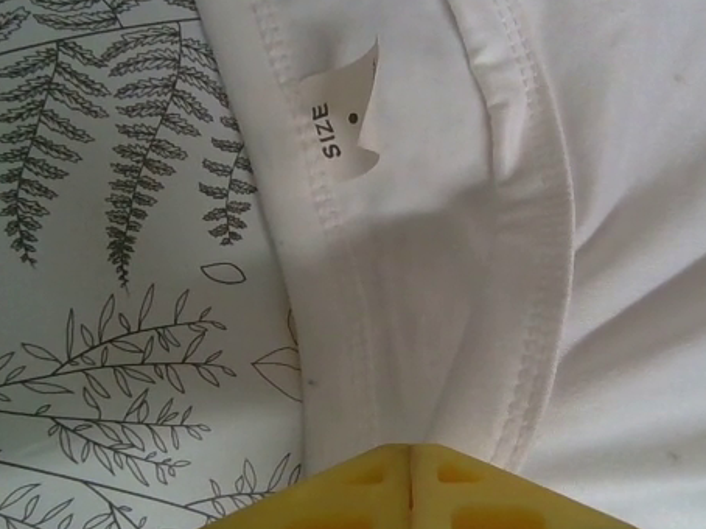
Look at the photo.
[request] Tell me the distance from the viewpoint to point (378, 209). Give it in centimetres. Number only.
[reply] 13.9
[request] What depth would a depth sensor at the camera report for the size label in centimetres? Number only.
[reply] 13.8
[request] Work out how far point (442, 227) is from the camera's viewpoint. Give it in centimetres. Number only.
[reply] 14.2
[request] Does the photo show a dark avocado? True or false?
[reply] False.
